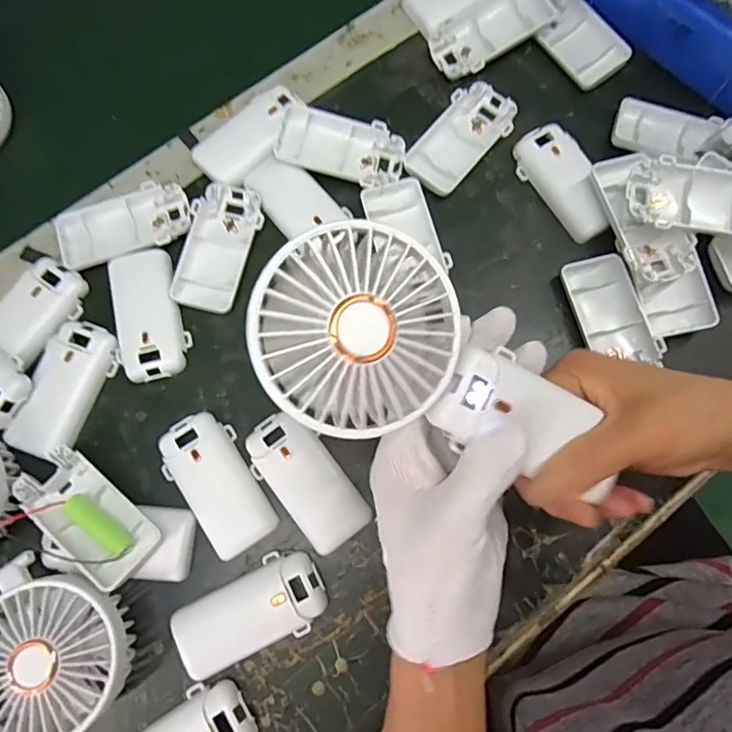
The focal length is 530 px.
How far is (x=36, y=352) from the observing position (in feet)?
1.206

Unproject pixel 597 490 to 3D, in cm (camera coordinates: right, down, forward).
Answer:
(10.8, 5.8, 24.9)

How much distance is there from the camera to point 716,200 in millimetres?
374

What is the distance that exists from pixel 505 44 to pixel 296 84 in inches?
6.70

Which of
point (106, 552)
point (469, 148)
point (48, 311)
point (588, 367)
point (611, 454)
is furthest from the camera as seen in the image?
point (469, 148)

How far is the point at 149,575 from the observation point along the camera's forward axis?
1.107ft

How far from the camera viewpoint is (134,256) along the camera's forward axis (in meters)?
0.388

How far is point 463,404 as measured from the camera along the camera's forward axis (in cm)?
23.3

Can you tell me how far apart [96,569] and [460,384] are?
24.5cm

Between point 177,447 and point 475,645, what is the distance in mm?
217

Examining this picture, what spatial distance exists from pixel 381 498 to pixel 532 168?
0.938ft

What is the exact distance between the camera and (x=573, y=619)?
39.4cm

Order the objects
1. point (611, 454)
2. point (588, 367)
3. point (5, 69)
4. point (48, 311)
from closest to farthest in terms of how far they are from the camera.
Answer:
1. point (611, 454)
2. point (588, 367)
3. point (48, 311)
4. point (5, 69)

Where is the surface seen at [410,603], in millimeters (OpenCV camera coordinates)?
(21, 109, 245)

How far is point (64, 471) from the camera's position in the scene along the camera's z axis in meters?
0.345

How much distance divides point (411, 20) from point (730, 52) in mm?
240

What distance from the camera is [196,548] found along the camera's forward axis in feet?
1.159

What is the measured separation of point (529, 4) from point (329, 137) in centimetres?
19.7

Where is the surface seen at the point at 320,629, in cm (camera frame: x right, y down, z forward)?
(-2.9, 16.7, 33.8)

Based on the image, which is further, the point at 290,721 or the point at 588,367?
the point at 290,721

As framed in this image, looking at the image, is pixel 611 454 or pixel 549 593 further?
pixel 549 593

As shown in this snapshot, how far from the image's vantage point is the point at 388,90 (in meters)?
0.428

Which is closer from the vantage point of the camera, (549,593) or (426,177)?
(549,593)
